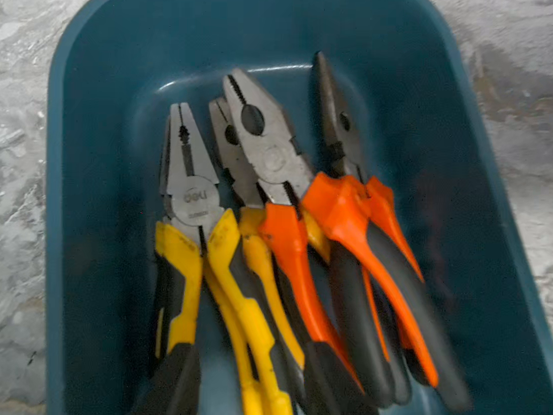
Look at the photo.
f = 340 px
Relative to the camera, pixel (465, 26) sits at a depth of 221 millimetres.
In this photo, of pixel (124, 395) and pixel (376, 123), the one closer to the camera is pixel (124, 395).
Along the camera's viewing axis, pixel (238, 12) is 156 millimetres out.
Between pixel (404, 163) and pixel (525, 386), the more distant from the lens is pixel (404, 163).
